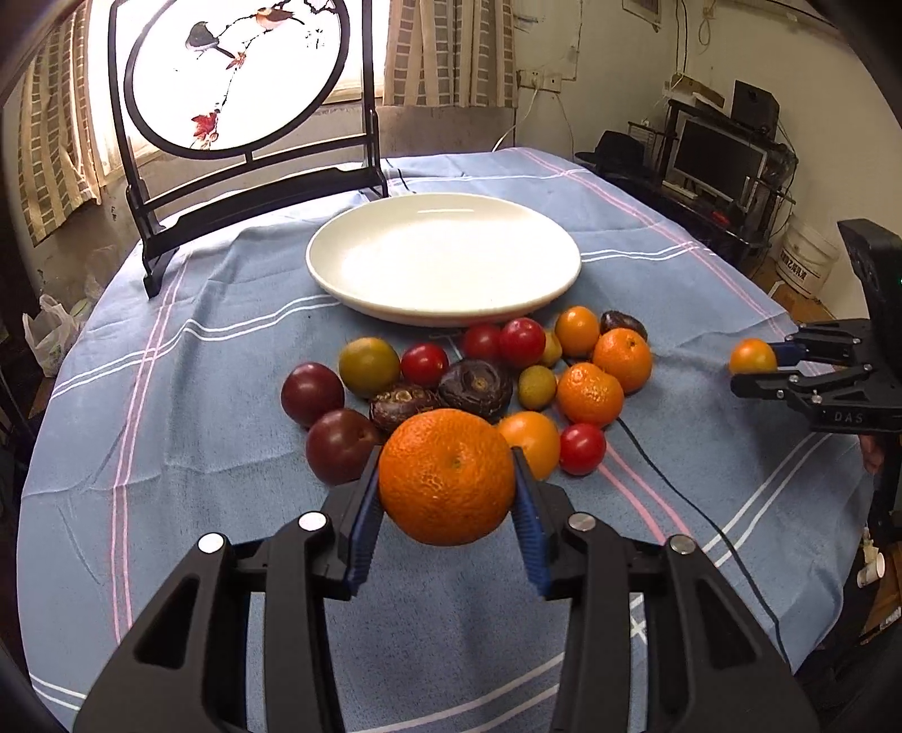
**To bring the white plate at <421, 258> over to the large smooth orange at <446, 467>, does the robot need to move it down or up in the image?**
down

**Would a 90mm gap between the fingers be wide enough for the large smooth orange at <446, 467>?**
Yes

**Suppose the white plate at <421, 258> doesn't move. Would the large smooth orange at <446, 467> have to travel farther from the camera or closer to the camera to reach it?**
farther

